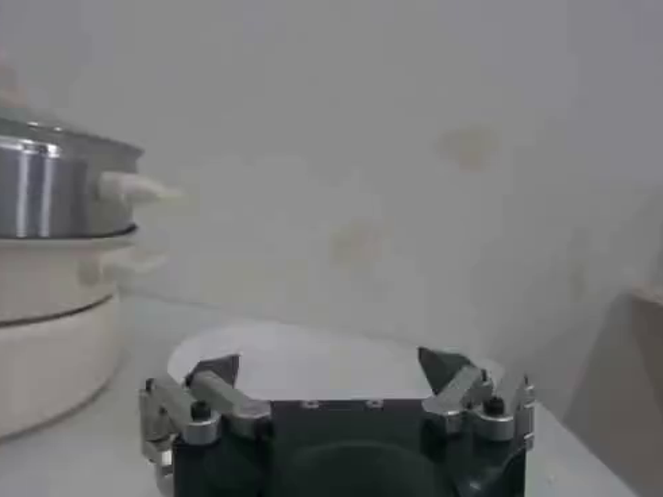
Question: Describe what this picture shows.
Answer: A robot gripper points toward a round white object on a pale surface, with a stacked pot on the left and a stained whitish wall behind.

Question: Where along the depth axis is the plate at (282, 350), counting from the camera (inches)?
Answer: 21.9

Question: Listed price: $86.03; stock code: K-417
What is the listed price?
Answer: The listed price is $86.03.

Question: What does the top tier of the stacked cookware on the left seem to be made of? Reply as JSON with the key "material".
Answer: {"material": "metal"}

Question: 20 inches — is the spot at pixel (436, 92) closer than that to the camera? Yes or no?
Answer: No

Question: From the camera's point of view, which is nearer: the spot at pixel (47, 261) or the spot at pixel (250, 122)?
Answer: spot at pixel (47, 261)

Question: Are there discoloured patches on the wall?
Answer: Yes, there are some faint brownish patches on the wall.

